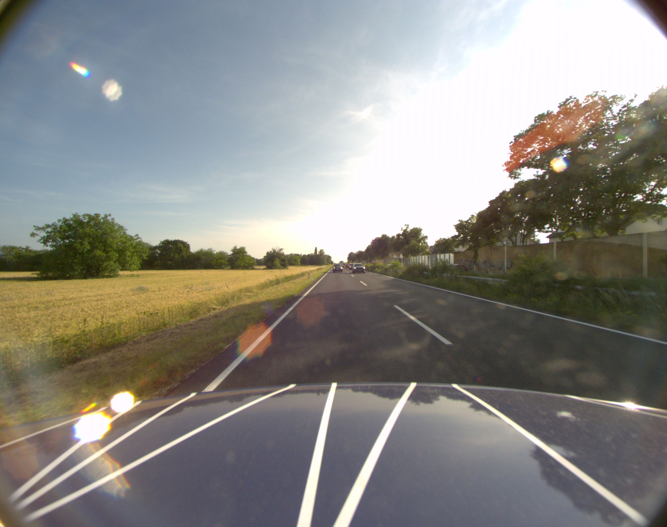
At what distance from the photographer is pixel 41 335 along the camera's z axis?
6.72 metres

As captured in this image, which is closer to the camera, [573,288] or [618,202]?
[573,288]

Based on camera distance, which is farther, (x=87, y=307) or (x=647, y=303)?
(x=87, y=307)

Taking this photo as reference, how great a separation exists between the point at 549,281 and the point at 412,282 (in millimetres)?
11488

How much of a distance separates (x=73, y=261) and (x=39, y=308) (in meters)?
31.6

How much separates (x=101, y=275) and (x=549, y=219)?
5795 cm

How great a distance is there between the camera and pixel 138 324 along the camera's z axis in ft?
28.0

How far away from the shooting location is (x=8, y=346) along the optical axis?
594cm

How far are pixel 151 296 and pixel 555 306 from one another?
20232 mm

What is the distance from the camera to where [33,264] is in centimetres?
7241

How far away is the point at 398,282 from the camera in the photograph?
19.4m

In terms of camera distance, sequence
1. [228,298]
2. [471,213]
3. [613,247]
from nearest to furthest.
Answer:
[228,298] → [613,247] → [471,213]

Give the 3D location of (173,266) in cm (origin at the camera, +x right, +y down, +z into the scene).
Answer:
(-5414, 25, 7855)

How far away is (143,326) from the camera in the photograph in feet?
28.2

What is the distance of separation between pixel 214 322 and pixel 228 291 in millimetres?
8125

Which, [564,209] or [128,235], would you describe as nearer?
[564,209]

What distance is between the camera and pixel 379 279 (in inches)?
892

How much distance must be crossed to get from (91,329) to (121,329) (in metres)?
0.85

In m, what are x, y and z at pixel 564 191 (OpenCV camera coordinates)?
(23.21, -7.49, 23.61)

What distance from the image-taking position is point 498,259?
2821 centimetres

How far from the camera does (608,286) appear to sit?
6.30 metres

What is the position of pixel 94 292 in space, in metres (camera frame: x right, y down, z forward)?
(-17.53, 1.92, 17.10)

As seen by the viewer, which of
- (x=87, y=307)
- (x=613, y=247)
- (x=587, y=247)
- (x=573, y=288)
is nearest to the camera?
(x=573, y=288)
